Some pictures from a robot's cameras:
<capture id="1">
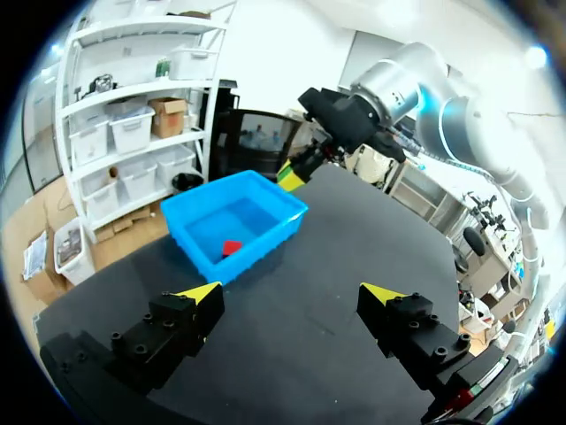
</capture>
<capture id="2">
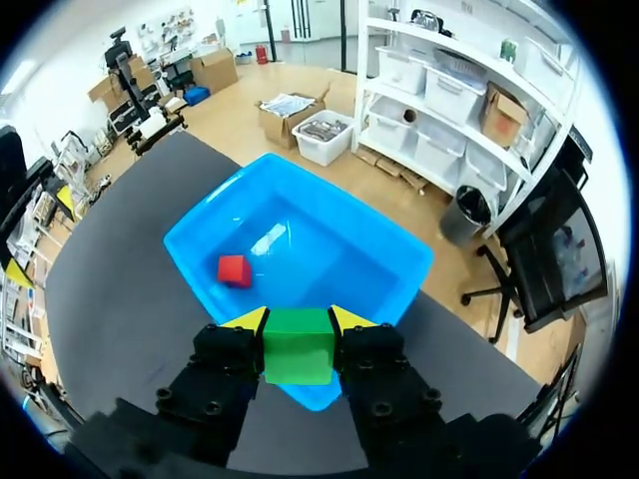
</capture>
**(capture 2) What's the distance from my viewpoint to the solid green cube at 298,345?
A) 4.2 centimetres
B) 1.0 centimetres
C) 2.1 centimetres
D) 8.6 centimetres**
D

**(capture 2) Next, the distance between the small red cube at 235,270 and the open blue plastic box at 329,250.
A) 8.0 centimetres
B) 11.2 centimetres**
B

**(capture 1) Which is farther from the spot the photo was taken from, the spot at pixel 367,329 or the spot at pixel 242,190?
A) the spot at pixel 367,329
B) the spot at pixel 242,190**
B

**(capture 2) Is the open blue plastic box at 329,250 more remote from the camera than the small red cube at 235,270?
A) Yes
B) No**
A

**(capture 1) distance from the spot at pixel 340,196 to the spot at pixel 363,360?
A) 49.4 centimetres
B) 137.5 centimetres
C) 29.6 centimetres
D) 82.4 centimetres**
A

